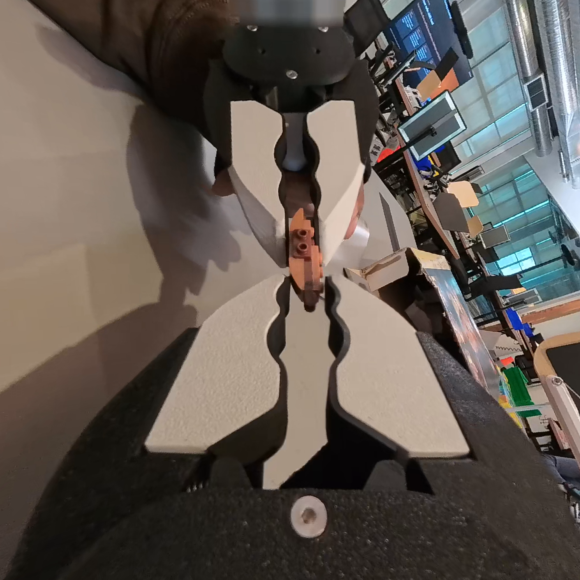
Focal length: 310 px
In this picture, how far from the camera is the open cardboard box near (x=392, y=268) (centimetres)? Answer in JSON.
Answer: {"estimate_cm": 41}
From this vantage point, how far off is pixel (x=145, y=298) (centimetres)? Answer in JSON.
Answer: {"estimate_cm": 19}
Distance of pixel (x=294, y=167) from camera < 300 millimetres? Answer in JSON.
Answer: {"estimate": true}
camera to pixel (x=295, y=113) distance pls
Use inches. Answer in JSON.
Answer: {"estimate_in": 8}
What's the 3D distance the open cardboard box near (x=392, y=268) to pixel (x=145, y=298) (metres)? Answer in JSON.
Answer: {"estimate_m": 0.32}
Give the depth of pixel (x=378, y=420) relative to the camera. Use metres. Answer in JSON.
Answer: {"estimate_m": 0.07}
